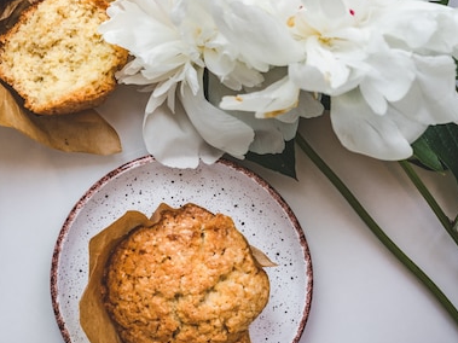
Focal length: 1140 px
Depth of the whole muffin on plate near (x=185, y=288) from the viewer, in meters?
roughly 0.579 m
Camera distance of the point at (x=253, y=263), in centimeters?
roughly 59.0 cm
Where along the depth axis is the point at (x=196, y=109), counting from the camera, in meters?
roughly 0.577 m
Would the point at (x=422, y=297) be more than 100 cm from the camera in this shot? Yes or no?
no
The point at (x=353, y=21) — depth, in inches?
roughly 20.5 in
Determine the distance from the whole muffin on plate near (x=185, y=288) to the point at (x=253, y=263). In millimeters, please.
roughly 39 mm
